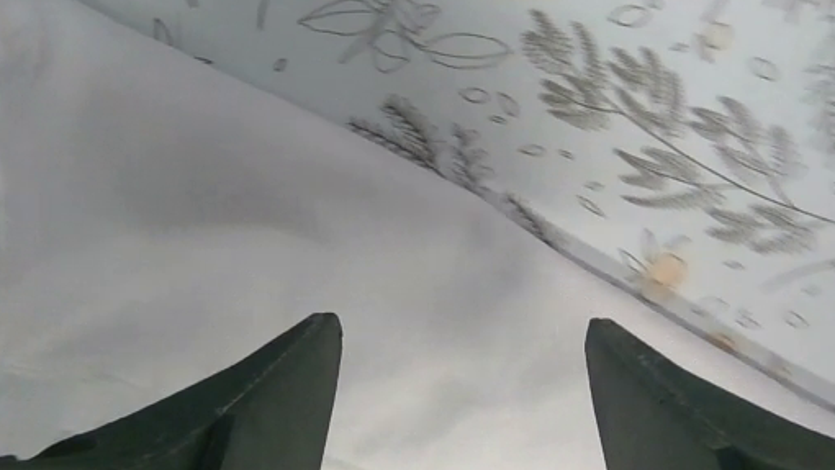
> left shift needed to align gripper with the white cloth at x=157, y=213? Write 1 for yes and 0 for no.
1
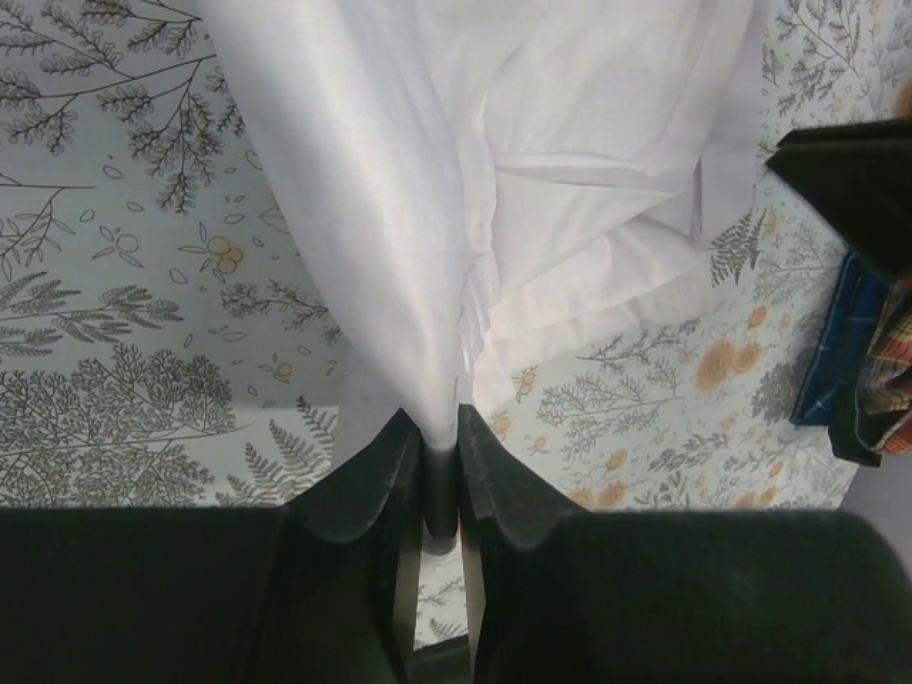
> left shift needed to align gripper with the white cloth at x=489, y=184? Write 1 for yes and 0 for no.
0
